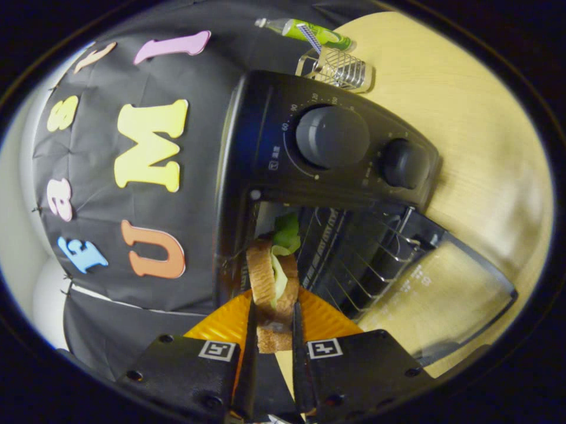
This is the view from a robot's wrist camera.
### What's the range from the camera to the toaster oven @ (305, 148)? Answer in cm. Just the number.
9.2

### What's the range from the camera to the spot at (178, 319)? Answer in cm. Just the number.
69.0

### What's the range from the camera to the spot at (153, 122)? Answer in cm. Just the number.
44.4

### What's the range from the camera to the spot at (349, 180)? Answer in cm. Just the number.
11.2

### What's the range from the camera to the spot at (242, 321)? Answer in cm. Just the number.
8.8

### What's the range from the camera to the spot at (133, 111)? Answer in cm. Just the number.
40.0

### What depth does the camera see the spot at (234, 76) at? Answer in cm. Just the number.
42.8

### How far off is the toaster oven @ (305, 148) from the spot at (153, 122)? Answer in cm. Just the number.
63.4

